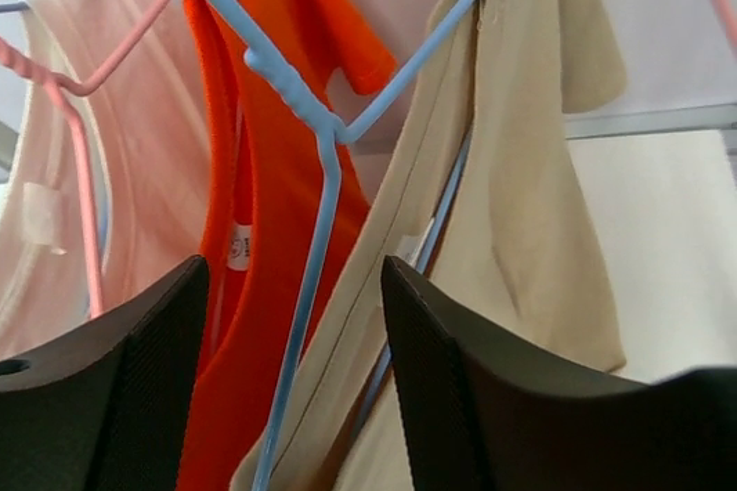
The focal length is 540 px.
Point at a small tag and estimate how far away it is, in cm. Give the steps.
Position in the image: (241, 241)
Endpoints: (237, 270), (243, 225)
Size in the image = √((243 - 237)² + (270 - 225)²) = 45 px
Real size ≈ 2.2 cm
Depth = focal length · real size / size in the image = 540 · 2.2 / 45 = 26.4 cm
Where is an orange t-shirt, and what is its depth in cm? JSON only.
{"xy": [268, 173], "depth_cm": 27.2}
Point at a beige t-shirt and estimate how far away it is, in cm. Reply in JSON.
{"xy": [523, 31], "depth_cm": 25.4}
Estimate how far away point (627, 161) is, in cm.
55.8
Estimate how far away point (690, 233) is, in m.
0.514
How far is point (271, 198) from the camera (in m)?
0.271
